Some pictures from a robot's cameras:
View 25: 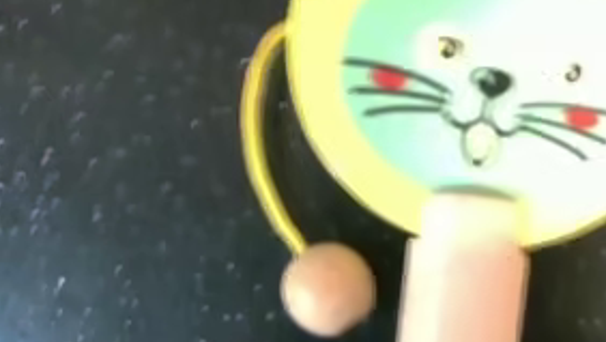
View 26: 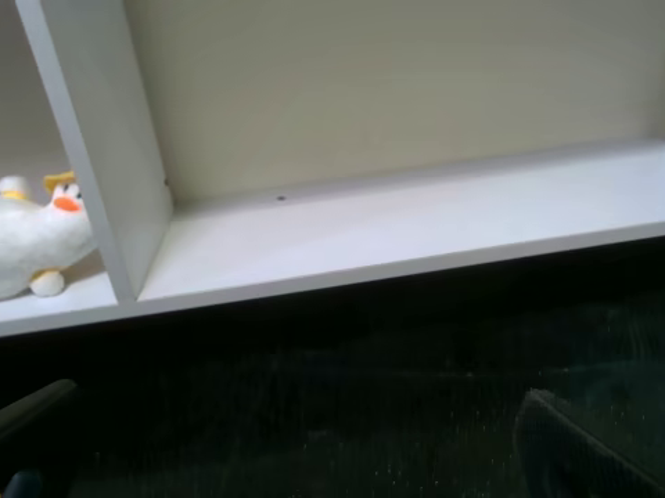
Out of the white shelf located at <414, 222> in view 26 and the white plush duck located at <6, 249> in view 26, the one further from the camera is the white shelf.
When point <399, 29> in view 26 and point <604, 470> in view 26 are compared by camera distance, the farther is point <399, 29> in view 26.
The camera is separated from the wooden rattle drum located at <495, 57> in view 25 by 0.078 m.
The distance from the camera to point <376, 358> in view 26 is 0.367 m.
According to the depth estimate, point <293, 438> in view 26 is 0.302 m from the camera.
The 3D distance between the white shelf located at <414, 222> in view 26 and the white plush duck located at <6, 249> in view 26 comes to 0.294 m.
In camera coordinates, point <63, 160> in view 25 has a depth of 0.103 m.
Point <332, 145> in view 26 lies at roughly 0.440 m from the camera.
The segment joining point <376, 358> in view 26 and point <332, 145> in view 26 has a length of 0.205 m.
